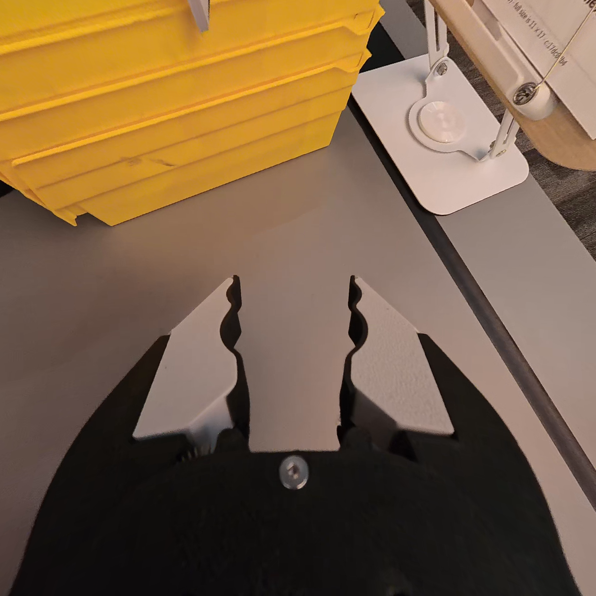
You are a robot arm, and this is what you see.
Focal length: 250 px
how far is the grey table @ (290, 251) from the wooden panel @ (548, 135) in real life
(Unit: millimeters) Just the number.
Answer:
215
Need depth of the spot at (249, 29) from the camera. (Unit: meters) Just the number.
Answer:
0.155
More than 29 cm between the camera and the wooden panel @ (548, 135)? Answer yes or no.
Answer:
No
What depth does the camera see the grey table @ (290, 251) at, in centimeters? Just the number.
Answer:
27.3
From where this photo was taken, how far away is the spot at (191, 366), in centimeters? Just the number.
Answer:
7.8
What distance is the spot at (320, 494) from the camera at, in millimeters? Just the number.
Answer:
47
